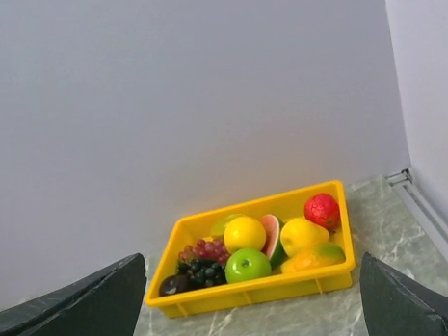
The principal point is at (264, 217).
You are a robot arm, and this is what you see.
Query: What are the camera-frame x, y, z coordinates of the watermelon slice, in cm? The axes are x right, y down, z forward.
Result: [1.9, 6.4, 69.7]
